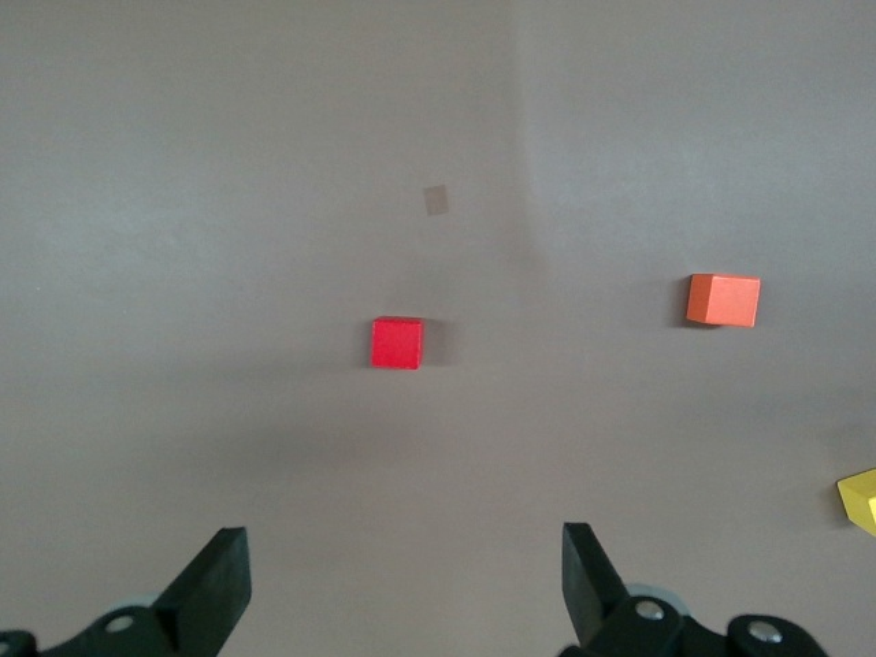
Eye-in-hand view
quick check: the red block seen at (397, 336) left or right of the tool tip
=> For the red block seen at (397, 336), it's left.
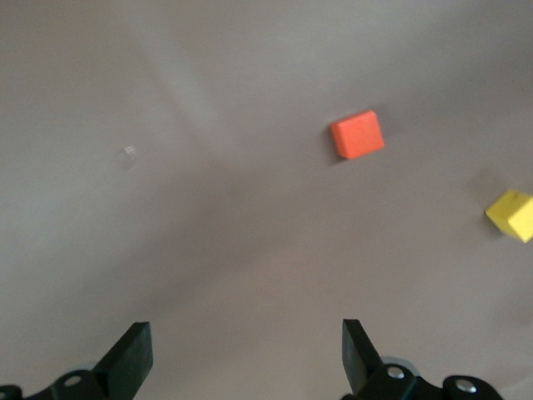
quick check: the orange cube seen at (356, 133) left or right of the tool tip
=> For the orange cube seen at (356, 133), it's right.
